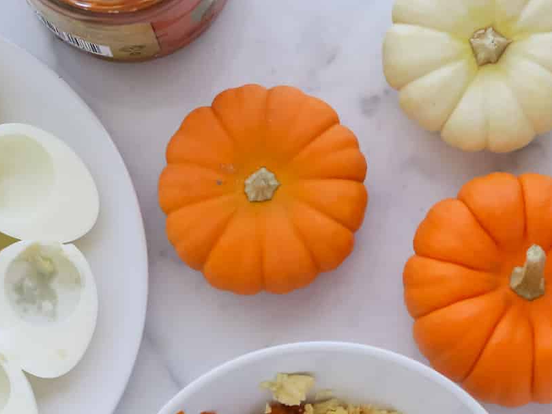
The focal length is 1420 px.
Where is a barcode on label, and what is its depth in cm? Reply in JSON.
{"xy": [79, 41], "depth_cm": 49.1}
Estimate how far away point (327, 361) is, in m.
0.475
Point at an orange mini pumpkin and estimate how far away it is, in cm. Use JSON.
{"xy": [263, 190], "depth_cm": 49.2}
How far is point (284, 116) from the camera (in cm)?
49.3
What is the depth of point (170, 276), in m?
0.525
